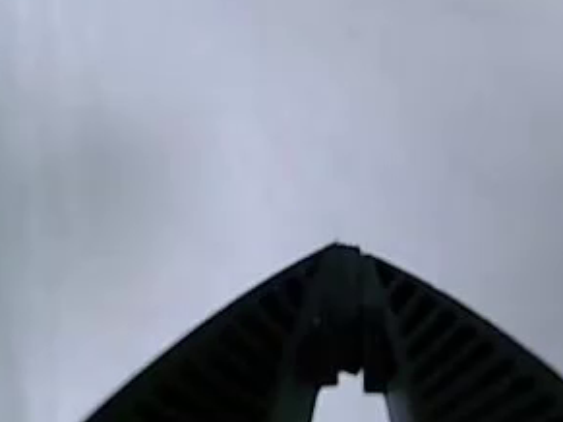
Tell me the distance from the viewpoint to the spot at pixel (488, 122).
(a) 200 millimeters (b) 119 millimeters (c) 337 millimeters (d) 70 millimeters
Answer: a
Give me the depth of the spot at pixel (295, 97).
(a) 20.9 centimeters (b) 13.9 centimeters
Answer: a
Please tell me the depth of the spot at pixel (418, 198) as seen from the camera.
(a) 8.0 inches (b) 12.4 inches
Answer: a
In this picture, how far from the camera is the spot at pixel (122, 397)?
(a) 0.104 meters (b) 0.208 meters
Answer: a
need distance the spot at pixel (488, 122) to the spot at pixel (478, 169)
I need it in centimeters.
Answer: 1.1 centimeters
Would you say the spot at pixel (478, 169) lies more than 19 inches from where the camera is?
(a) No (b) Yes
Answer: a
